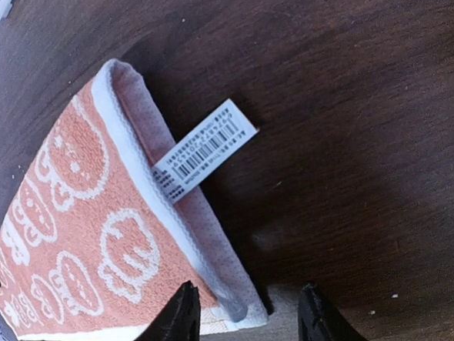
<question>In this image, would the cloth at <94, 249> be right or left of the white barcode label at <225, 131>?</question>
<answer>left</answer>
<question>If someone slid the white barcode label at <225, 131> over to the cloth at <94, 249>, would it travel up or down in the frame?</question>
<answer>down</answer>
